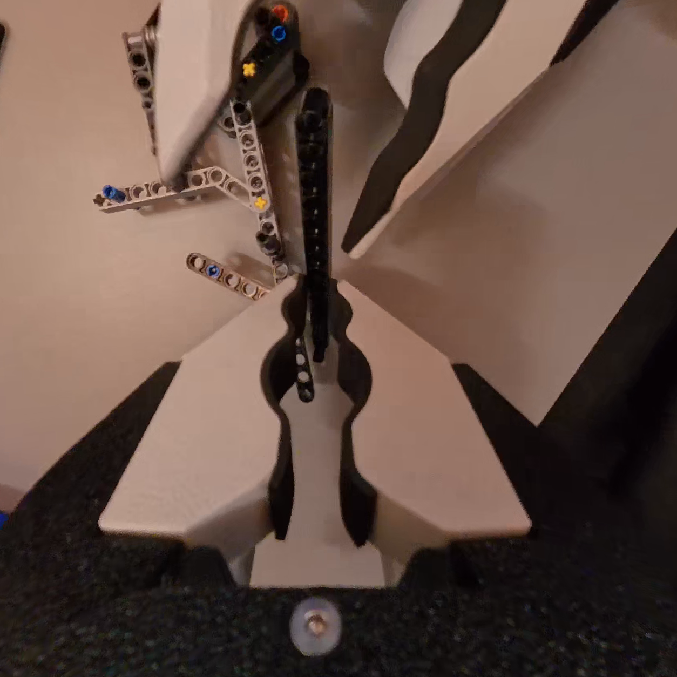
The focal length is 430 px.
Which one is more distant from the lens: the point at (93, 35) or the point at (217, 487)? The point at (93, 35) is deeper.
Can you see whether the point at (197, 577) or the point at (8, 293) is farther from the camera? The point at (8, 293) is deeper.
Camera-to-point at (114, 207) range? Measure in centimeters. Looks like 17 cm.
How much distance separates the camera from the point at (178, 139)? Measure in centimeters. Roughly 9 cm from the viewpoint.
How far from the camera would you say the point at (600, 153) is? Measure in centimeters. Somewhere near 21 cm.
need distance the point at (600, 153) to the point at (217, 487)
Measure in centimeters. Just about 23 cm.
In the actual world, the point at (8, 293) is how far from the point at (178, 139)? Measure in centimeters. It comes to 17 cm.
